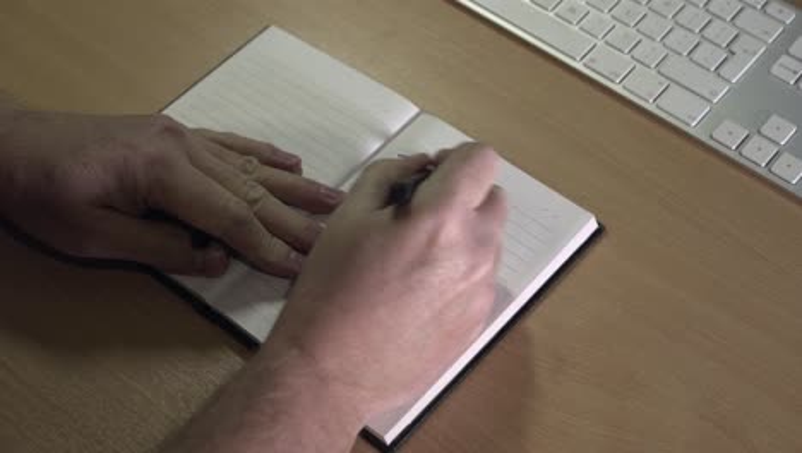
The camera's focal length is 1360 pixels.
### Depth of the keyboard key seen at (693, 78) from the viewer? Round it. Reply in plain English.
From the viewpoint of this photo, the keyboard key seen at (693, 78) is 75 cm away.

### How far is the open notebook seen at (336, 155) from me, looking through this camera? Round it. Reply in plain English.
Seen from the camera, the open notebook seen at (336, 155) lies at a depth of 73 cm.

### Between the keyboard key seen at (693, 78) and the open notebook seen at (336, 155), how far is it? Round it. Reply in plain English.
The straight-line distance between the open notebook seen at (336, 155) and the keyboard key seen at (693, 78) is 20 cm.

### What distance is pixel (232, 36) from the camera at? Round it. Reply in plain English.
The photo places pixel (232, 36) at a depth of 79 cm.

